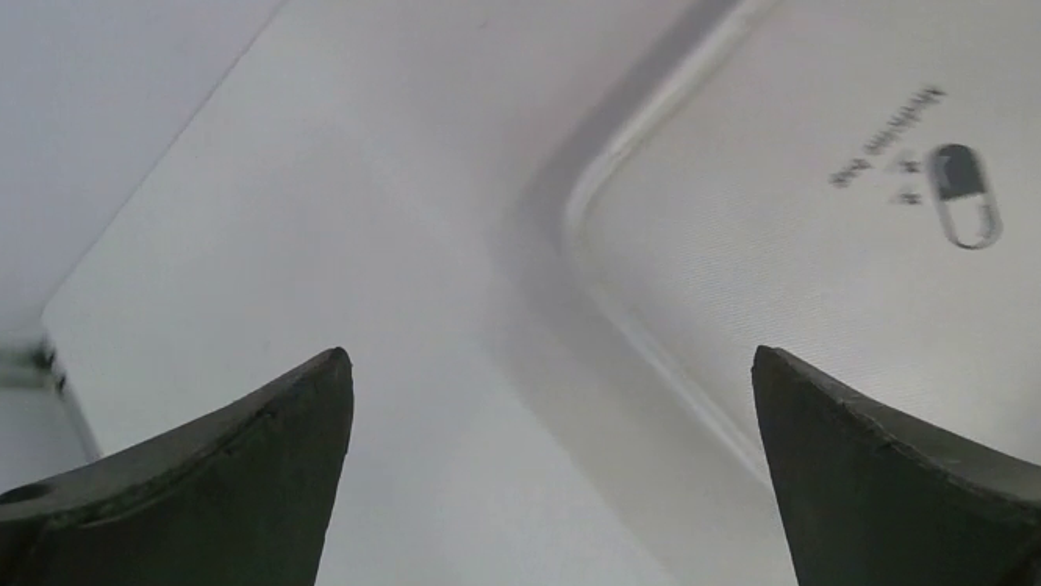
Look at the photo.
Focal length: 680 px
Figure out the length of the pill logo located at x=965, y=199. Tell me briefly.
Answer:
Roughly 4.1 centimetres at its longest.
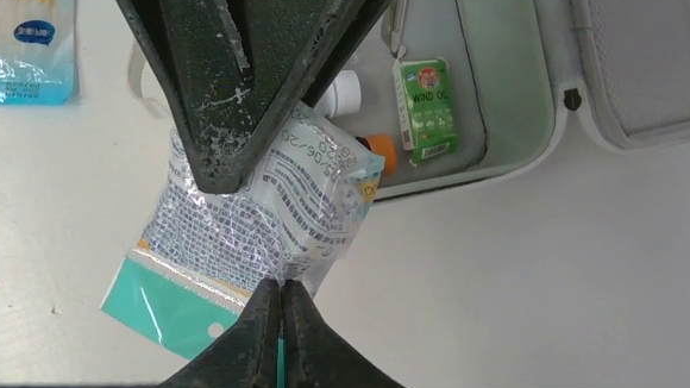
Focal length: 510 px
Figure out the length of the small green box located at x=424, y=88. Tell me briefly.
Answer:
Roughly 6.5 centimetres at its longest.
